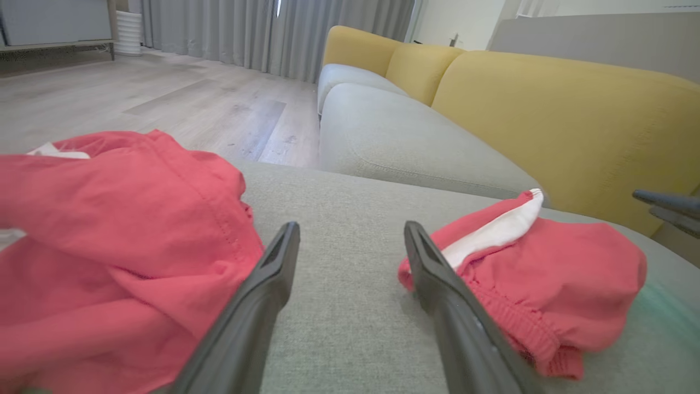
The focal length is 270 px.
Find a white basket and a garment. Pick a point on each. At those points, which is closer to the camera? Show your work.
White basket: pixel (127, 45), depth ≈ 229.7 cm
Garment: pixel (553, 274), depth ≈ 19.6 cm
Compare the depths: 19.6 < 229.7
Answer: garment
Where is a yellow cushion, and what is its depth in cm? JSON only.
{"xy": [591, 123], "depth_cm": 65.5}
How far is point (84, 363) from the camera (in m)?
0.107
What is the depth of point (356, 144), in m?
0.634
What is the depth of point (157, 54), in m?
2.686
